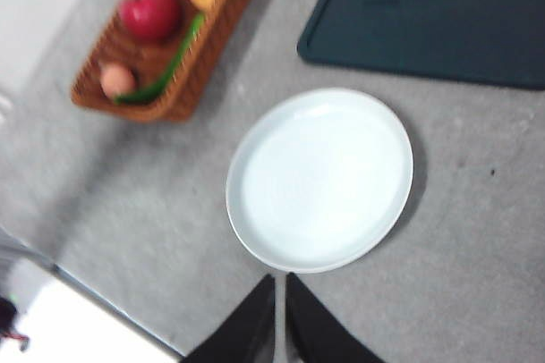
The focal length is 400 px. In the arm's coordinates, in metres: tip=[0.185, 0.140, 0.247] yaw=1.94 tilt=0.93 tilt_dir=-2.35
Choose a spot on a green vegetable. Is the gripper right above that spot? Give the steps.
Green vegetable: pixel (150, 92)
Spot straight below the gripper: (422, 347)
Error right in the image: about -0.261 m
Error up in the image: about 0.289 m
Image right, in the arm's axes = (cos(yaw), sin(yaw)) = (cos(1.94), sin(1.94)) = (-0.361, 0.933)
Image up, in the arm's axes = (-sin(yaw), cos(yaw)) = (-0.933, -0.361)
Move = error right * image right + error up * image up = -0.261 * (-0.361, 0.933) + 0.289 * (-0.933, -0.361) = (-0.175, -0.348) m
New position = tip + move = (0.185, 0.140) + (-0.175, -0.348) = (0.010, -0.208) m
Distance to move = sqrt((-0.175)^2 + (-0.348)^2) = 0.390 m
Lined up (within 0.02 m)? 0.390 >= 0.02, so no
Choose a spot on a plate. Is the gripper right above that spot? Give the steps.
Plate: pixel (319, 177)
Spot straight below the gripper: (422, 347)
Error right in the image: about -0.070 m
Error up in the image: about 0.154 m
Image right, in the arm's axes = (cos(yaw), sin(yaw)) = (cos(1.94), sin(1.94)) = (-0.361, 0.933)
Image up, in the arm's axes = (-sin(yaw), cos(yaw)) = (-0.933, -0.361)
Move = error right * image right + error up * image up = -0.070 * (-0.361, 0.933) + 0.154 * (-0.933, -0.361) = (-0.118, -0.121) m
New position = tip + move = (0.185, 0.140) + (-0.118, -0.121) = (0.067, 0.019) m
Distance to move = sqrt((-0.118)^2 + (-0.121)^2) = 0.169 m
Lined up (within 0.02 m)? 0.169 >= 0.02, so no
